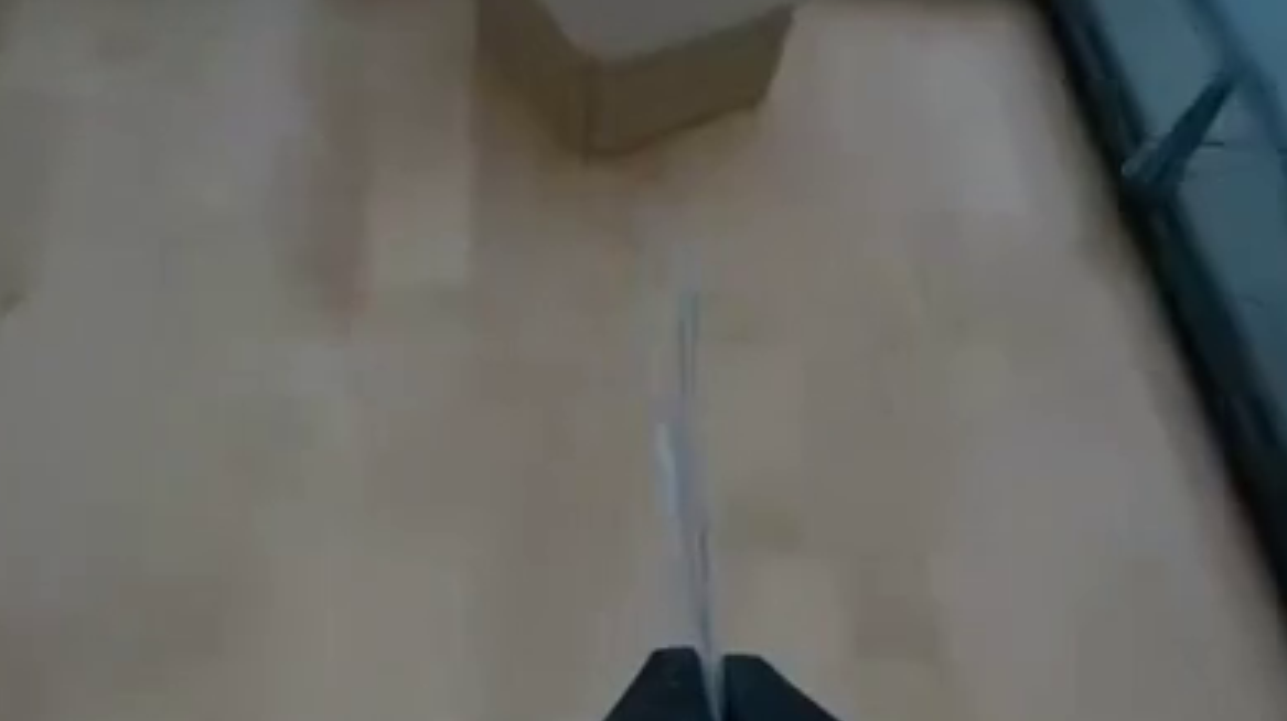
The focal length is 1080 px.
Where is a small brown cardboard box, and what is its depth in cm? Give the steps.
Location: (636, 14)
Opposite edges: (481, 36), (785, 36)
Apparent size = 785 − 481 = 304 px
Real size ≈ 14.1 cm
Depth = focal length × real size ÷ apparent size = 1080 × 14.1 ÷ 304 = 50.1 cm
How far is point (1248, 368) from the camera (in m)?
0.44
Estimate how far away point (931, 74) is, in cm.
53.7
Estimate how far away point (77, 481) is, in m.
0.38
